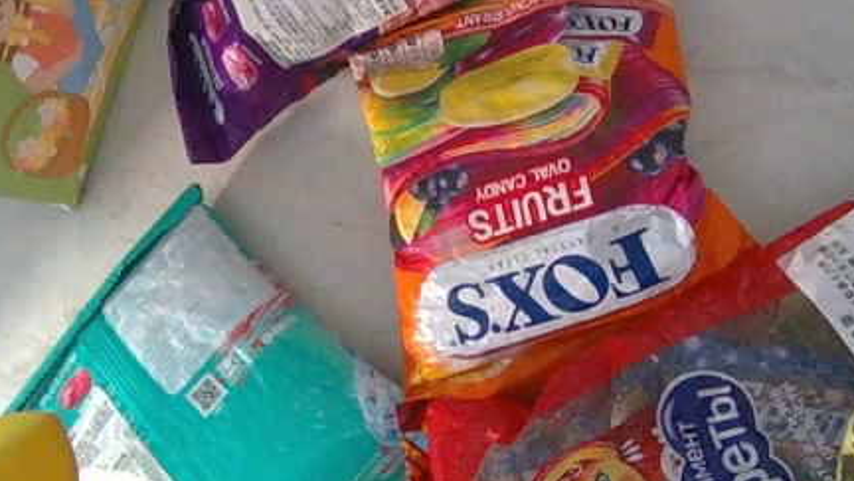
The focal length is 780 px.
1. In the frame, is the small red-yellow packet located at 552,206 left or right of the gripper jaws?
right
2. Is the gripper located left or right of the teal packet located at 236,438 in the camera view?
right
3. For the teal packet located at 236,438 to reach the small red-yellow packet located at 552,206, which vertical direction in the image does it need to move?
up
